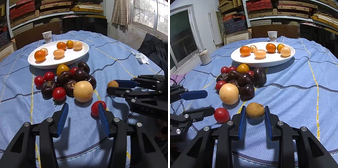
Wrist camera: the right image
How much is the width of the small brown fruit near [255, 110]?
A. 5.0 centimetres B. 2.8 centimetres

B

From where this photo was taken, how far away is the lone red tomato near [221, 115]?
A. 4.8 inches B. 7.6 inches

A

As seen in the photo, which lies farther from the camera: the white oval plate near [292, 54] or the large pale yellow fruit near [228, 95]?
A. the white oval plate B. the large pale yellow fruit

A

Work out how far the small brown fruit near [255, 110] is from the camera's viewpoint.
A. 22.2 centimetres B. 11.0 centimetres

B

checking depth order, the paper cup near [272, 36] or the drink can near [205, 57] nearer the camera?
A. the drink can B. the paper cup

A

